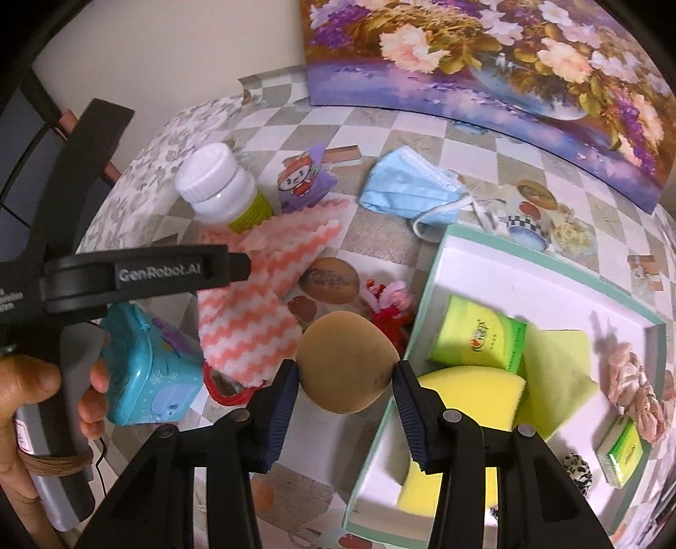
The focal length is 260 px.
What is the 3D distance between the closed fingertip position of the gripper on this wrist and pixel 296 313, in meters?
0.090

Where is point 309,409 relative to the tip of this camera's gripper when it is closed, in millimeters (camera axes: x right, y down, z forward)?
(-26, 46, 50)

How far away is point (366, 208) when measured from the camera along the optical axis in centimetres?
23.0

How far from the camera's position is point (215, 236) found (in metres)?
0.183

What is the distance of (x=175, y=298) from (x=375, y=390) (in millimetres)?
234

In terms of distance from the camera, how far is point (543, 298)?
0.170m

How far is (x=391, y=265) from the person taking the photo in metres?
0.207

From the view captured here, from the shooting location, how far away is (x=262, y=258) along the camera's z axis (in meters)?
0.194

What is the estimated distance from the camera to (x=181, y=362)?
163mm

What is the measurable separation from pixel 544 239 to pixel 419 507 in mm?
246

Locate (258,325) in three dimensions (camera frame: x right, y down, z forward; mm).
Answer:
(-62, 21, 184)

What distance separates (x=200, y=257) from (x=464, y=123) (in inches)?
13.63

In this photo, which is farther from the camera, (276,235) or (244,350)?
(276,235)

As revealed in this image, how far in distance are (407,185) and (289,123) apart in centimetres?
23.3

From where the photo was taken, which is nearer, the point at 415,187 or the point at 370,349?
the point at 370,349

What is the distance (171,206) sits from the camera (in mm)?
295

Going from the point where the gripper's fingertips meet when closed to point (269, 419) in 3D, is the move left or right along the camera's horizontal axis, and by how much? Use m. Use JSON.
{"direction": "left", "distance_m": 0.025}

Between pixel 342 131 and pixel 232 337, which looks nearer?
pixel 232 337

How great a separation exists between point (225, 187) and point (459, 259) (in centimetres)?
18.7

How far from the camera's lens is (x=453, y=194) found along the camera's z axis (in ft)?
0.627

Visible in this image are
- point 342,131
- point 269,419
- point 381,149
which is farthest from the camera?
point 342,131

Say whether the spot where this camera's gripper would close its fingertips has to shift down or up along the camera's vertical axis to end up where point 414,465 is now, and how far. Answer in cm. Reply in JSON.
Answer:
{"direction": "down", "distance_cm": 6.0}

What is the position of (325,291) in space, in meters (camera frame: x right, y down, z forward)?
(-0.014, -0.005, 0.210)

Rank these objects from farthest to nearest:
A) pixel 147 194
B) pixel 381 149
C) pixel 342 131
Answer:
pixel 147 194 > pixel 342 131 > pixel 381 149

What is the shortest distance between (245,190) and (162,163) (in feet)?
1.224

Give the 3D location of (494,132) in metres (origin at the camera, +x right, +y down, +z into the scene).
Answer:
(0.198, -0.216, 0.246)

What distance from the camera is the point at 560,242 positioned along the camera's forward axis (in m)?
0.184
